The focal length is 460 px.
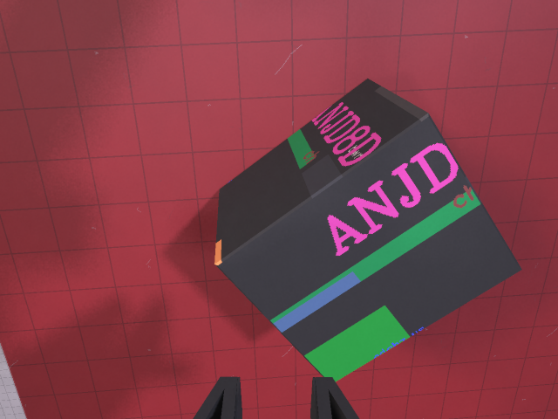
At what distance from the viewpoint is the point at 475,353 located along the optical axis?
300 mm

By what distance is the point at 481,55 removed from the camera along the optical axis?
0.22m

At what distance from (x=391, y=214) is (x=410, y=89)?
0.09 m

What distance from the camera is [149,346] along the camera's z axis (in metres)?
0.27

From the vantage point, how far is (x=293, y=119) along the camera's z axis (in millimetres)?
225

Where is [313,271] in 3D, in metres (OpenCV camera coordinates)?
(0.013, 0.023, 0.173)

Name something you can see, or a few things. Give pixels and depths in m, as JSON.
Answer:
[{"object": "box", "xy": [358, 231], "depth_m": 0.168}]

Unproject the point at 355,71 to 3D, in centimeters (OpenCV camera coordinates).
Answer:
(3.6, -6.5, 21.9)

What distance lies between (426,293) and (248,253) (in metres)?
0.07

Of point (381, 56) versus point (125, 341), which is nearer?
point (381, 56)

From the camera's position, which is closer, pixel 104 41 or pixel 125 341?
pixel 104 41

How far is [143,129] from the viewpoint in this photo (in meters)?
0.22

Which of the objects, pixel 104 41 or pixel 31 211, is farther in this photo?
pixel 31 211

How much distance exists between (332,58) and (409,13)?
0.128 ft

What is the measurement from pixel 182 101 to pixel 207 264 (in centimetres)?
9.0

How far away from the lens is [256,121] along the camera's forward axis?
0.22 metres

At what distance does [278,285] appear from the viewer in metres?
0.17

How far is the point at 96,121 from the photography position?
21.7cm
